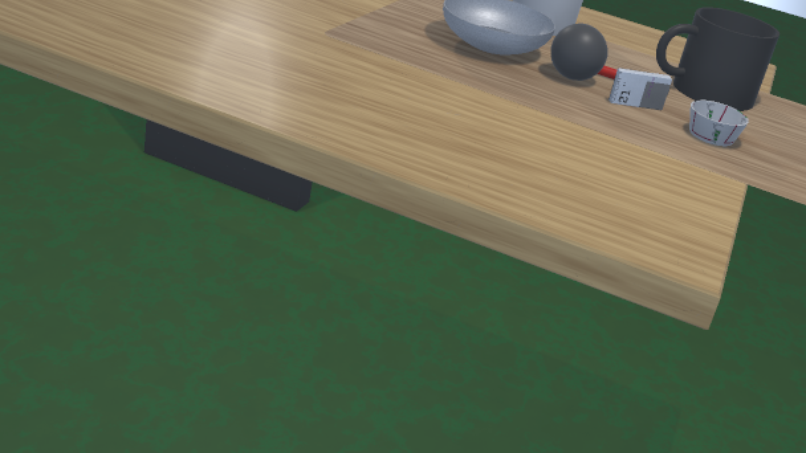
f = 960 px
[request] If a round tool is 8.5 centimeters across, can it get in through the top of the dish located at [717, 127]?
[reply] No
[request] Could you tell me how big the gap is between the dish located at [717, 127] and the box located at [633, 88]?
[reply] About 3.0 centimeters
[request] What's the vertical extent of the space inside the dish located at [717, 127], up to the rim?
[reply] About 2.2 centimeters
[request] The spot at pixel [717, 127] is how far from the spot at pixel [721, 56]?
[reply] About 11.6 centimeters
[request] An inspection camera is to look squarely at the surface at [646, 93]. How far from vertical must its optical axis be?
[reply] About 90 deg
